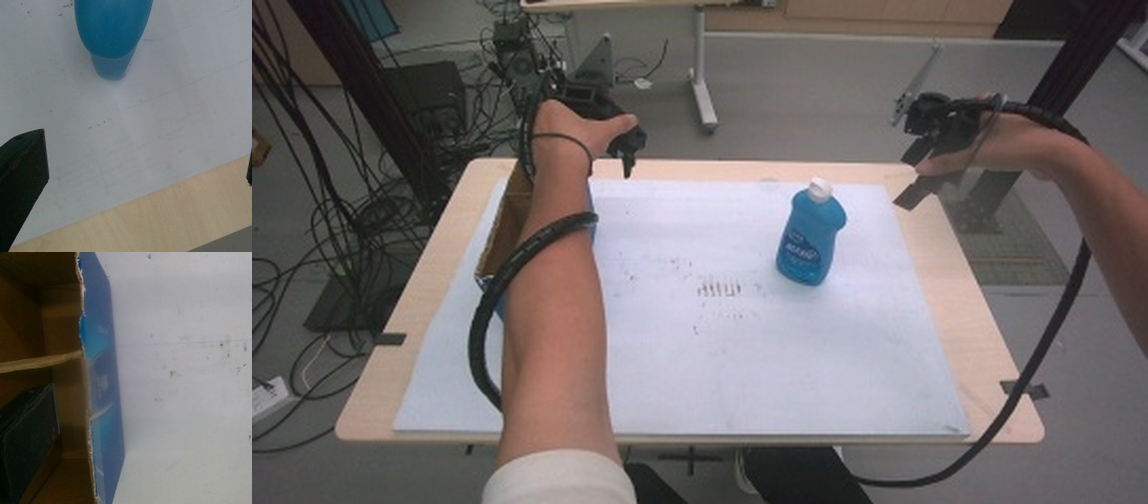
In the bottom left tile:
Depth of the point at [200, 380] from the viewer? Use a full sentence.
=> The point at [200, 380] lies at roughly 31.1cm from the camera.
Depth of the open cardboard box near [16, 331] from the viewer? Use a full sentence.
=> The open cardboard box near [16, 331] lies at roughly 25.0cm from the camera.
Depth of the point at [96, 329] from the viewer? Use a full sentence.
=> The point at [96, 329] lies at roughly 19.3cm from the camera.
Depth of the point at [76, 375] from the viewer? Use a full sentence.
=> The point at [76, 375] lies at roughly 32.2cm from the camera.
